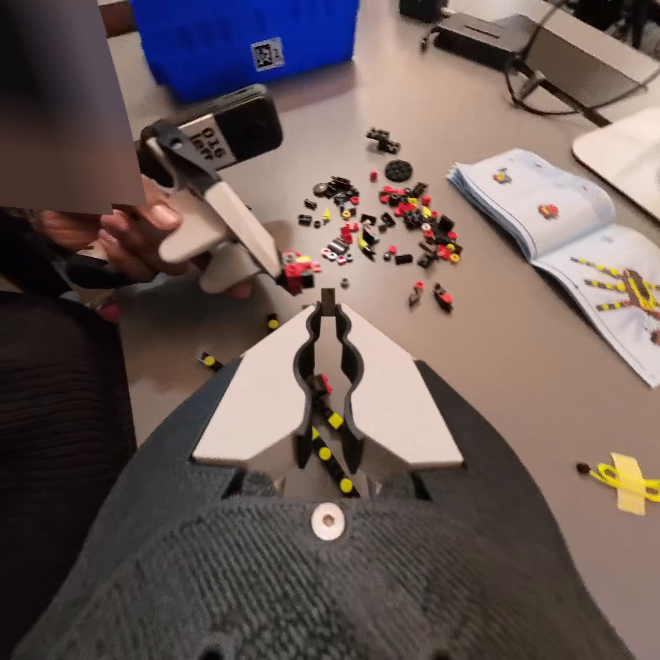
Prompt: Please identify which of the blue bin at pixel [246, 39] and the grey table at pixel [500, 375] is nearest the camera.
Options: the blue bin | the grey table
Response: the grey table

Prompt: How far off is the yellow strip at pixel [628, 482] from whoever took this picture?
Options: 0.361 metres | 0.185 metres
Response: 0.185 metres

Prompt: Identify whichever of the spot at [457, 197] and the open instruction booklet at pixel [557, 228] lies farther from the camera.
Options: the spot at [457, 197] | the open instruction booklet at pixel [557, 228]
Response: the spot at [457, 197]

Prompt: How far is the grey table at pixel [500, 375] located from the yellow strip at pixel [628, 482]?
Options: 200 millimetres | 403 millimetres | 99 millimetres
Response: 99 millimetres

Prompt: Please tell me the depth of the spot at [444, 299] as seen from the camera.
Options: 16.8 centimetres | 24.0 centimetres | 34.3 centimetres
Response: 24.0 centimetres

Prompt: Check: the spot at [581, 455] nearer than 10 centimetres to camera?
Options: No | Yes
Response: No

